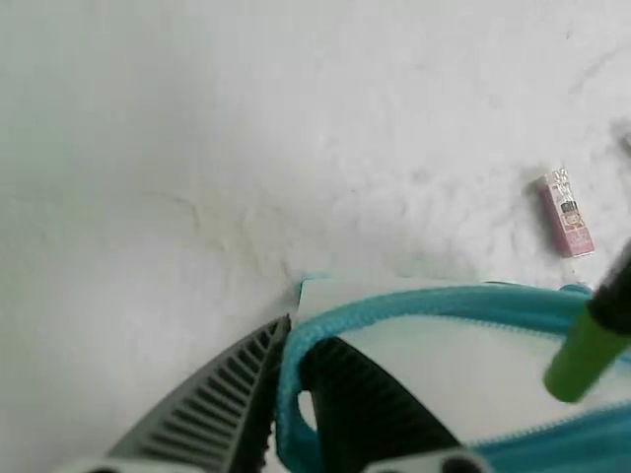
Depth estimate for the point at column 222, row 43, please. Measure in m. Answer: Somewhere near 0.313 m.
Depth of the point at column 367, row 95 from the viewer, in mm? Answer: Close to 308 mm.
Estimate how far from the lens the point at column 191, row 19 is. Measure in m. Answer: That's 0.315 m.
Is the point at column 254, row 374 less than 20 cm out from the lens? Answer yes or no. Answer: yes
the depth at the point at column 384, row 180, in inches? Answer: Approximately 11.9 in.
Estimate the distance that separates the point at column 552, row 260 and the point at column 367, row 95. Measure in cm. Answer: The distance is about 16.8 cm.
